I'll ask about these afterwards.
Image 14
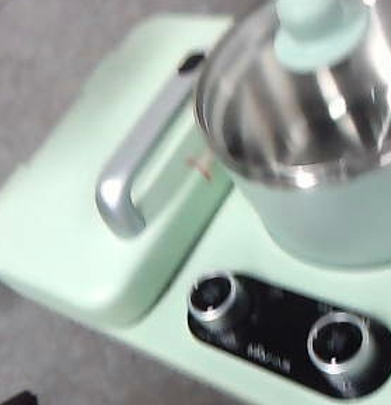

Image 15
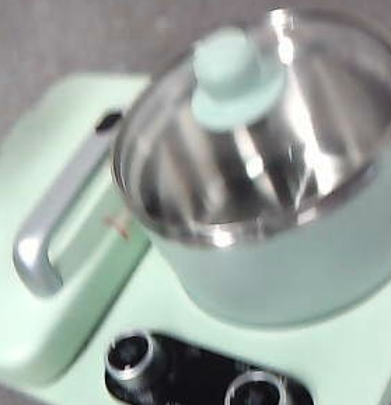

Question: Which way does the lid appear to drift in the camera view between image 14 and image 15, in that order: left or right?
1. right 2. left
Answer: 2

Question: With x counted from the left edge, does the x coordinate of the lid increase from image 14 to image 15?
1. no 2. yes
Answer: 1

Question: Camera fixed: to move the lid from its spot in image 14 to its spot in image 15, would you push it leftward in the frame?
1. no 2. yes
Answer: 2

